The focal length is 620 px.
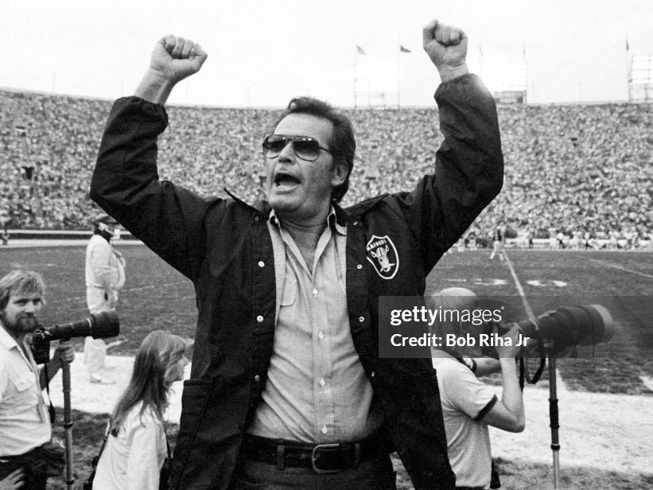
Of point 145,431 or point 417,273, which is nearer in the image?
point 417,273

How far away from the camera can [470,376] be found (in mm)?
2834

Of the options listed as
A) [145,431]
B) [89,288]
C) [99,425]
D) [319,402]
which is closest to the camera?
[319,402]

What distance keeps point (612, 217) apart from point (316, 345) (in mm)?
42326

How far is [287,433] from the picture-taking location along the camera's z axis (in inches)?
71.8

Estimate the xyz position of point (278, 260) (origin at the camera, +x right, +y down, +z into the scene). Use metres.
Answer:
(-0.15, 0.05, 1.93)

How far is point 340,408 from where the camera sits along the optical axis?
185 cm

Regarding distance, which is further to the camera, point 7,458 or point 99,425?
point 99,425

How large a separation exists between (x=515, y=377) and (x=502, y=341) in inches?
6.7

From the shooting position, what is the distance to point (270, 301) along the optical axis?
184cm

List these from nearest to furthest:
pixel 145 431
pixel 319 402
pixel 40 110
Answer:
pixel 319 402 < pixel 145 431 < pixel 40 110

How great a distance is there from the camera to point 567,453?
470 cm

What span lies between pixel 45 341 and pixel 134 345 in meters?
5.55

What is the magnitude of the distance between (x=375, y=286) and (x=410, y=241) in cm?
20

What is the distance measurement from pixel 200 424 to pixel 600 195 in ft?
146

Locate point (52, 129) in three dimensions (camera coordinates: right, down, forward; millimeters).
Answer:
(-20251, -8568, 45272)

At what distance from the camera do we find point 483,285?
1616 centimetres

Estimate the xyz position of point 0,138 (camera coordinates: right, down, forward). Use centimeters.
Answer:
(-2219, -723, 4146)

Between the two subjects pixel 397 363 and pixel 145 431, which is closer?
pixel 397 363

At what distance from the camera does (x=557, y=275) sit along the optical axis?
62.7 feet

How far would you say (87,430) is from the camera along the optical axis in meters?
4.97

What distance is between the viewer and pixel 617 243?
122 feet

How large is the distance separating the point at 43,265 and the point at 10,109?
29.7m
